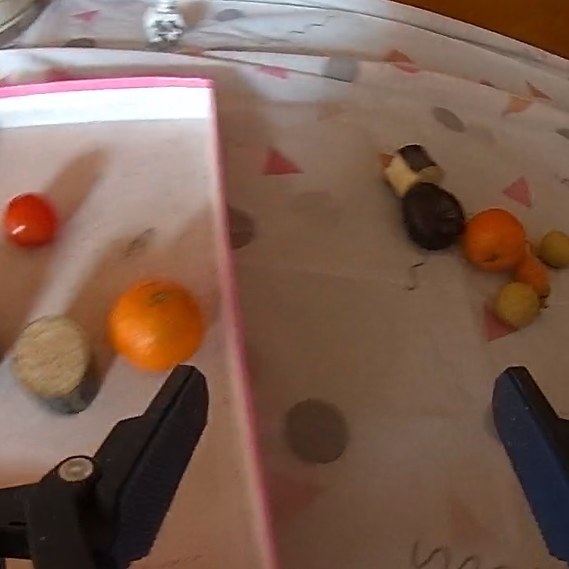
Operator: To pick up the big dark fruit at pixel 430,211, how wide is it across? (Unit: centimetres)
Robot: 3.8
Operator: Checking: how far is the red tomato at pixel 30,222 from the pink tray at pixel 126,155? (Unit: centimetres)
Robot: 8.2
